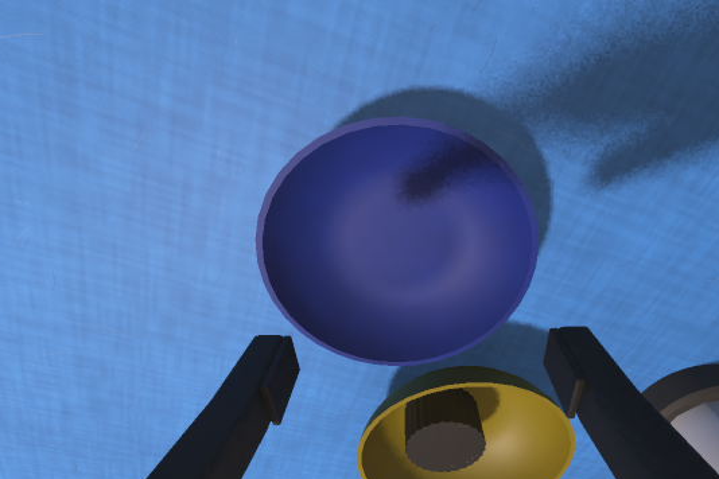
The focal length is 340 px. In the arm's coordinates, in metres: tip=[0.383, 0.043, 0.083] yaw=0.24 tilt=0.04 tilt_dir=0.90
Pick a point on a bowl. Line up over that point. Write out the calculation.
Bowl: at (396, 241)
Where the gripper would land: (411, 231)
Error right in the picture ~ -0.007 m
Error up in the picture ~ -0.005 m
Picture right, in the arm's axes = (cos(yaw), sin(yaw)) = (cos(0.24), sin(0.24)) = (0.971, 0.238)
Picture up, in the arm's axes = (-sin(yaw), cos(yaw)) = (-0.238, 0.971)
Move = error right * picture right + error up * picture up = -0.007 * (0.971, 0.238) + (-0.005) * (-0.238, 0.971) = (-0.006, -0.007) m
Target = tip + move = (0.383, 0.043) + (-0.006, -0.007) = (0.377, 0.036) m
Length of the move = sqrt((-0.006)**2 + (-0.007)**2) = 0.009 m
Lined up already (within 0.02 m)? 0.009 < 0.02, so yes
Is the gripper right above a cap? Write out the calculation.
Cap: at (443, 431)
Where the gripper would land: (411, 231)
Error right in the picture ~ 0.015 m
Error up in the picture ~ -0.124 m
Picture right, in the arm's axes = (cos(yaw), sin(yaw)) = (cos(0.24), sin(0.24)) = (0.971, 0.238)
Picture up, in the arm's axes = (-sin(yaw), cos(yaw)) = (-0.238, 0.971)
Move = error right * picture right + error up * picture up = 0.015 * (0.971, 0.238) + (-0.124) * (-0.238, 0.971) = (0.044, -0.117) m
Target = tip + move = (0.383, 0.043) + (0.044, -0.117) = (0.427, -0.074) m
Length of the move = sqrt(0.044**2 + (-0.117)**2) = 0.125 m
Lined up (within 0.02 m)? 0.125 >= 0.02, so no
